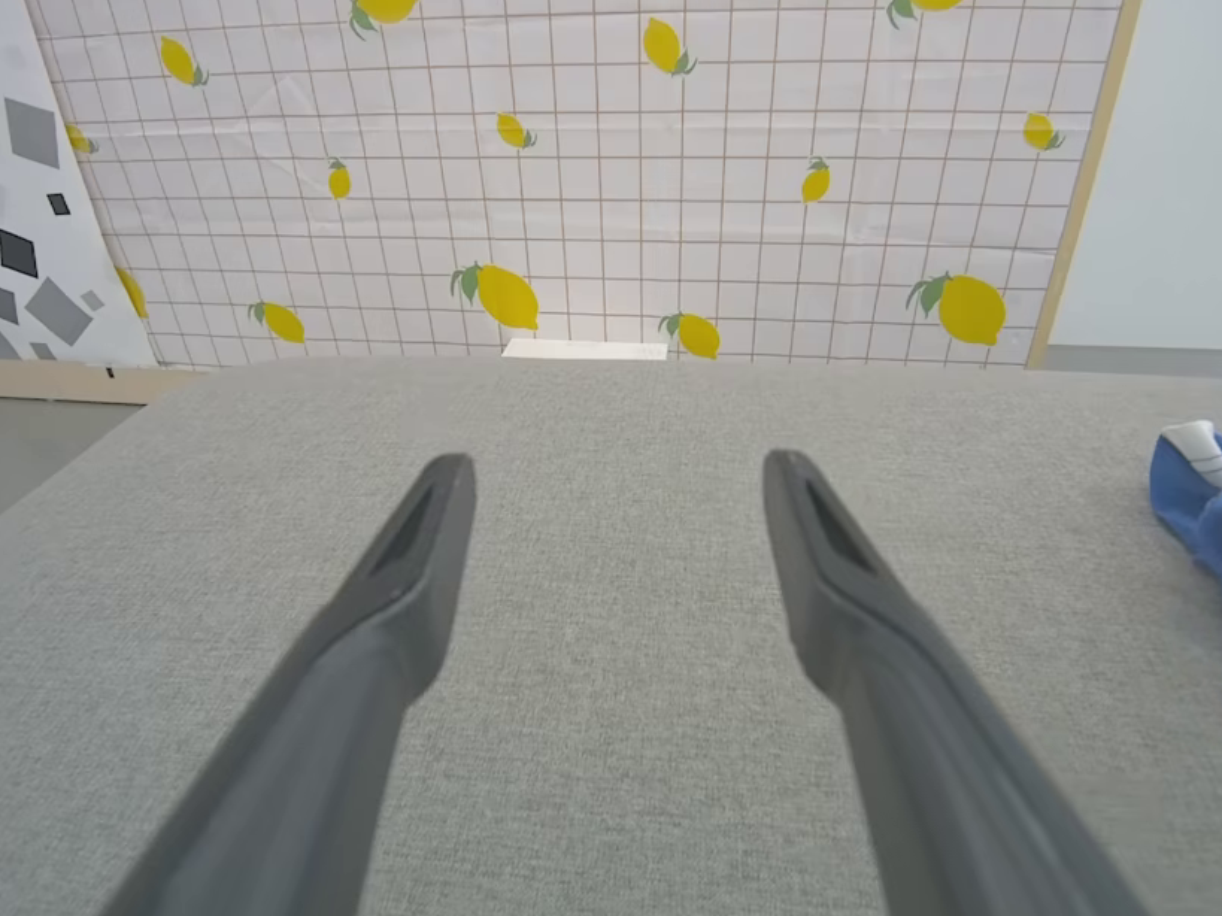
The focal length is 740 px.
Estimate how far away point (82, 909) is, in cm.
19.4
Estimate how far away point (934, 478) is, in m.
0.326
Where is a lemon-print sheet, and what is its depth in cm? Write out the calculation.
Location: (706, 139)
Opposite edges: (69, 140), (1086, 140)
Size in the image = 1086 − 69 = 1017 px
True size ≈ 124.2 cm
Distance = focal length × true size ÷ size in the image = 740 × 124.2 ÷ 1017 = 90.4 cm
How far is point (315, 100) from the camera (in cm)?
88.6
